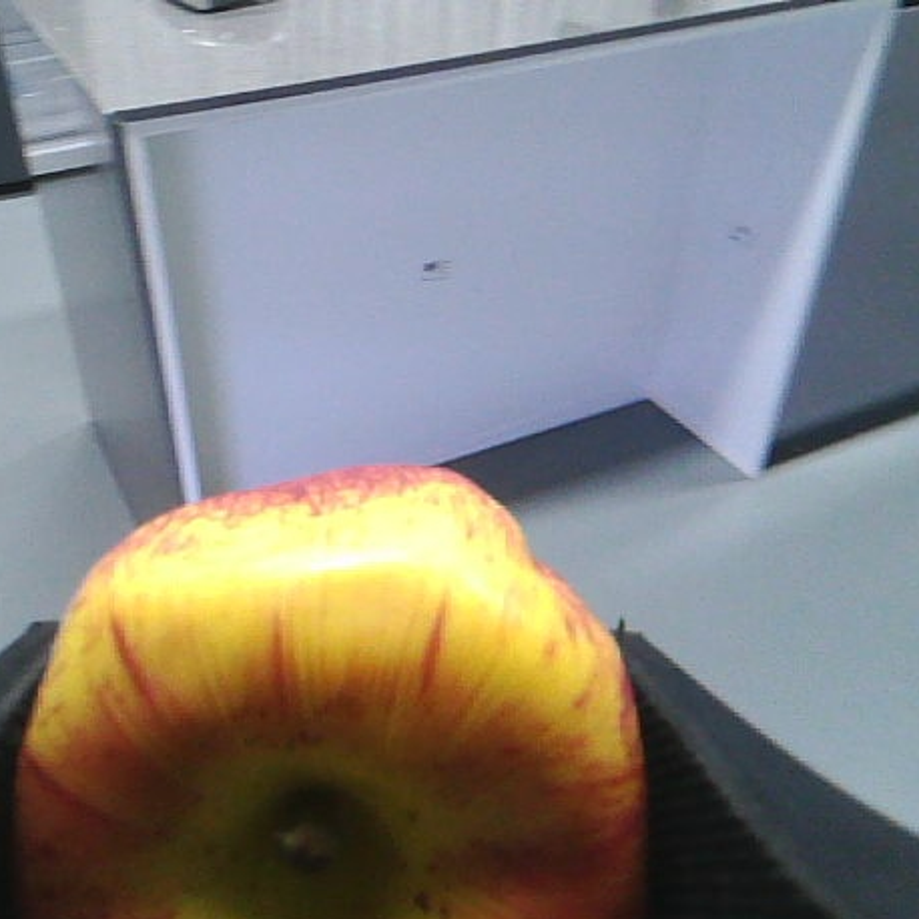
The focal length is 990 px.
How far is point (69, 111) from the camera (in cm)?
124.5
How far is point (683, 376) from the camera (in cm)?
209.9
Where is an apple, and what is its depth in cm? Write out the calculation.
Location: (332, 731)
Opposite edges: (33, 714), (635, 714)
Size in pixels = 635 - 33 = 602 px
Real size ≈ 5.9 cm
Distance = focal length · real size / size in pixels = 990 · 5.9 / 602 = 9.7 cm
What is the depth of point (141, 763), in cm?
9.3
